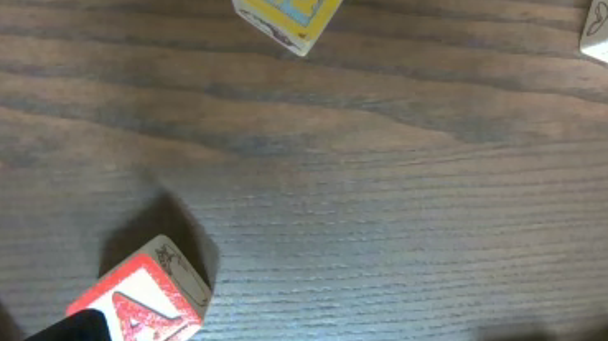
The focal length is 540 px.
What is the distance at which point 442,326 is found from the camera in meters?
0.207

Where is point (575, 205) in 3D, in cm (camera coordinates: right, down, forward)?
(11.1, 1.4, 20.7)

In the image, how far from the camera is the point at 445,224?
20.4 centimetres

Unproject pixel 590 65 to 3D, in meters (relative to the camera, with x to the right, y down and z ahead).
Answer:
(0.116, -0.043, 0.203)

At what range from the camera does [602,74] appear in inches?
8.03

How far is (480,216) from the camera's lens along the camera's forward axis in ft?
0.673

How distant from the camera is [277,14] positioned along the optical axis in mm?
167

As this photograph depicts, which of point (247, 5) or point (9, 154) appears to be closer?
point (247, 5)

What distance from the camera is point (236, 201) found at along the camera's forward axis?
200 mm

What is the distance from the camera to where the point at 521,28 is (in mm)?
201

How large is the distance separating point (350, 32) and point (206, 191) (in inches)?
3.10

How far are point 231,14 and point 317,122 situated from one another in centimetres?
5.0

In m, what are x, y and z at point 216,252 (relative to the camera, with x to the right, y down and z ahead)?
(-0.031, 0.030, 0.201)

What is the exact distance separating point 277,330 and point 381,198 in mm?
62

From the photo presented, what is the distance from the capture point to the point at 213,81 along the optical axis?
0.196 m

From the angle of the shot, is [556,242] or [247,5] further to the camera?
[556,242]

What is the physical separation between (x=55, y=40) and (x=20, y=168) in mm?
46

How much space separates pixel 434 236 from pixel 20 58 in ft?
0.526

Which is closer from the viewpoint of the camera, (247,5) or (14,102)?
(247,5)

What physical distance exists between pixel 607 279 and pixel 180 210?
172 mm

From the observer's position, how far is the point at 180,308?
17.0cm
